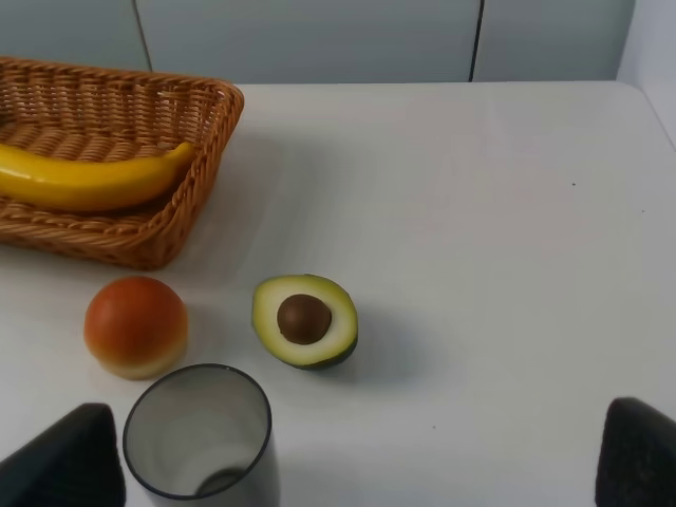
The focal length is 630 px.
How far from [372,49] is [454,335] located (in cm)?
47.2

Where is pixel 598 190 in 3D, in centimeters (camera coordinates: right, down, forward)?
(22.6, -5.8, 55.2)

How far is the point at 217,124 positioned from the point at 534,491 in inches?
13.96

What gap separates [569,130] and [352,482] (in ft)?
1.326

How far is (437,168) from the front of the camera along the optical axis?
57.5 centimetres

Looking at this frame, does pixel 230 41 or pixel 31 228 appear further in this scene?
pixel 230 41

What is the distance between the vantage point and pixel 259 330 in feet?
1.383

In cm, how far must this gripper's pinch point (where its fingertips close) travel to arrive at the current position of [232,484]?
18.1

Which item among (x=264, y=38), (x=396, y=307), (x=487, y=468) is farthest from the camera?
(x=264, y=38)

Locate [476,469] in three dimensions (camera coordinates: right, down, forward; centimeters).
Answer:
(8.5, 12.7, 38.4)

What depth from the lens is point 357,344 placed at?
0.446 m

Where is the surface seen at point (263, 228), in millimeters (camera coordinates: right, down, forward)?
(-60, -24, 526)

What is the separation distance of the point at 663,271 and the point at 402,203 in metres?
0.208

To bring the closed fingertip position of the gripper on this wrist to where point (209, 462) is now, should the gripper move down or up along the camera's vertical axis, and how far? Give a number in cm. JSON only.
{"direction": "down", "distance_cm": 8.7}

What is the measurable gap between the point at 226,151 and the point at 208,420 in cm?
31.2

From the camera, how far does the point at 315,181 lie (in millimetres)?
565

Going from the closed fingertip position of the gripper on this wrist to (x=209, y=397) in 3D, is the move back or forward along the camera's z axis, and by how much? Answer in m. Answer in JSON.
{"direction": "forward", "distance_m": 0.216}

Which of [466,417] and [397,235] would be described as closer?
[466,417]

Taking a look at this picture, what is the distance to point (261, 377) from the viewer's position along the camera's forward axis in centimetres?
42.9

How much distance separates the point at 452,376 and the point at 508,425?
0.047 m

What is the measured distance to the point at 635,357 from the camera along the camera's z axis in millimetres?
436

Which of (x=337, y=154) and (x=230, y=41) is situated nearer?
(x=337, y=154)

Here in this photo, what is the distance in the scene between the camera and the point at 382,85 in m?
0.669

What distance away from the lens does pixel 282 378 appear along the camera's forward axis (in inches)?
16.87

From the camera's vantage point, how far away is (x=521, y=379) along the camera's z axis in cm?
42.6

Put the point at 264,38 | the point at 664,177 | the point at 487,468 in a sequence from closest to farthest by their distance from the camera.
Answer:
the point at 487,468
the point at 664,177
the point at 264,38

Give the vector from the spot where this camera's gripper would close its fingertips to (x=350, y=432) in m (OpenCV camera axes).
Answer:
(0.005, 0.079, 0.282)
